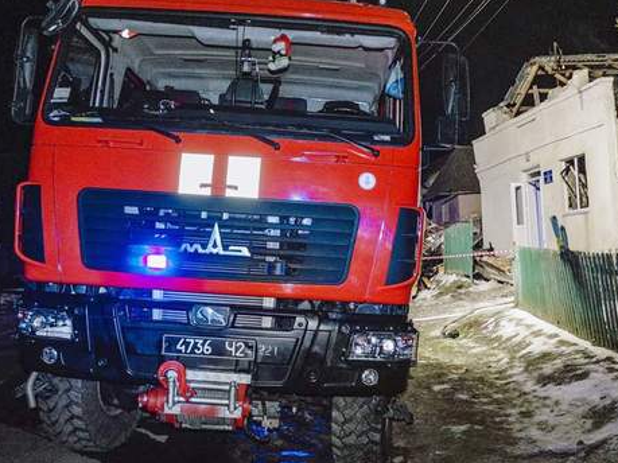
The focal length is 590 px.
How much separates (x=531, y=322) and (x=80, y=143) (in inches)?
321

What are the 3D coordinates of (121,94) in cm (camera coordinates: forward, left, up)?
(493, 152, 111)

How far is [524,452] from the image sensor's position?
4.66 metres

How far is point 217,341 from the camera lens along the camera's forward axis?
12.5 ft

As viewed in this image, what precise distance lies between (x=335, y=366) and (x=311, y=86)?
248 cm

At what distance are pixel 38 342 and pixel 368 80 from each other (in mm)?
3235

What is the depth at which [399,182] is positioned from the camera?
4026 millimetres

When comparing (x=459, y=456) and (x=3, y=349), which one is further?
(x=3, y=349)

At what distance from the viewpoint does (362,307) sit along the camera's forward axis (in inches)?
156

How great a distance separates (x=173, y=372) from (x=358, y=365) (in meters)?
1.17

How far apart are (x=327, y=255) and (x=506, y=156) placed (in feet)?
51.6

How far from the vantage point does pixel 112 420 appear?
484cm

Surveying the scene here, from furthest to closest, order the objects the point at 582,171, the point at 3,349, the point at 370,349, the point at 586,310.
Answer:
the point at 582,171
the point at 3,349
the point at 586,310
the point at 370,349

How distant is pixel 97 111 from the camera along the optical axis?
4.26m

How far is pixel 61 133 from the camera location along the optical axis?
4147 mm

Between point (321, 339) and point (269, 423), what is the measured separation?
82 cm

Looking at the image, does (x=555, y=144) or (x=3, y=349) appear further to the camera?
(x=555, y=144)

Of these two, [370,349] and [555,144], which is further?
[555,144]

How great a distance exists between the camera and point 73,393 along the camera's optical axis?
4.41m

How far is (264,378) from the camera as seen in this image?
3.84 m

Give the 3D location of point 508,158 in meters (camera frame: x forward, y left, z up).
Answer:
(18.14, -6.20, 2.28)

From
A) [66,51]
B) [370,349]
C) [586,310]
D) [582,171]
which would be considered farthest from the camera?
[582,171]

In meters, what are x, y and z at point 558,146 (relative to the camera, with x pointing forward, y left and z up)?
(15.08, -6.47, 2.22)
